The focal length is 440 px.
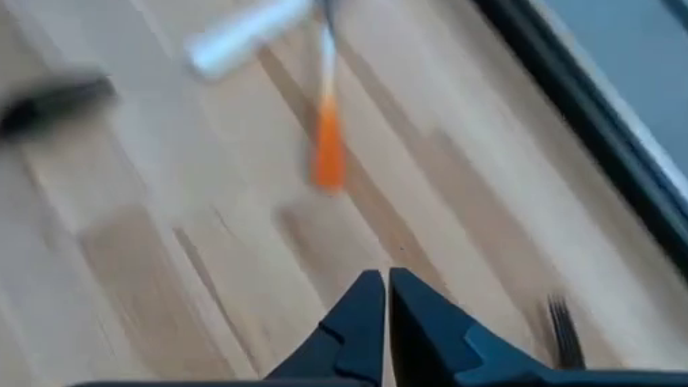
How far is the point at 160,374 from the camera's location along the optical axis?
8.35 inches

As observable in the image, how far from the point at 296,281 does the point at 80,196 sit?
0.12 m

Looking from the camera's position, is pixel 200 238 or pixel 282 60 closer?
pixel 200 238

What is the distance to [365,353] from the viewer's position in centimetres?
6.3

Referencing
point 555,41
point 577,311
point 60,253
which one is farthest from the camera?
point 555,41

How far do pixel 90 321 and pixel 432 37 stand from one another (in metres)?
0.25

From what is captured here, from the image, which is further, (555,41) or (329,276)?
(555,41)

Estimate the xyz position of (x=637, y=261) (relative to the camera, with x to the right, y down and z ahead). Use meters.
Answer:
(0.174, 0.040, 0.257)

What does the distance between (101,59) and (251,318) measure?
16.9 cm

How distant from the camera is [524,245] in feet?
0.83

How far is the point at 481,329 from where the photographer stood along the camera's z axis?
7.1cm

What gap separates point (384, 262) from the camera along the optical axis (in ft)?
0.79

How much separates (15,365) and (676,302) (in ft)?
1.17

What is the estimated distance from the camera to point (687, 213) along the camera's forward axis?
252 millimetres

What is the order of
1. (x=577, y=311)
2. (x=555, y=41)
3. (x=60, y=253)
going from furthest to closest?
1. (x=555, y=41)
2. (x=577, y=311)
3. (x=60, y=253)

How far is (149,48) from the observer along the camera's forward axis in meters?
0.26

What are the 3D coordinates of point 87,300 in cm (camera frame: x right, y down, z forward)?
(-12.9, 5.4, 21.7)

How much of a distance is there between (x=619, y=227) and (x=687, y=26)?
1533 millimetres

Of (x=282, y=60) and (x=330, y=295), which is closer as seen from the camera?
(x=330, y=295)

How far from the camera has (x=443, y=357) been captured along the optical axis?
0.205 feet

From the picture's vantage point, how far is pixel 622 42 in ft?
4.40

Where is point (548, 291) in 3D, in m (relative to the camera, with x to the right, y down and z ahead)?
(0.116, 0.055, 0.247)

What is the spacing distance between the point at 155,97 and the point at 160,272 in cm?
9.8
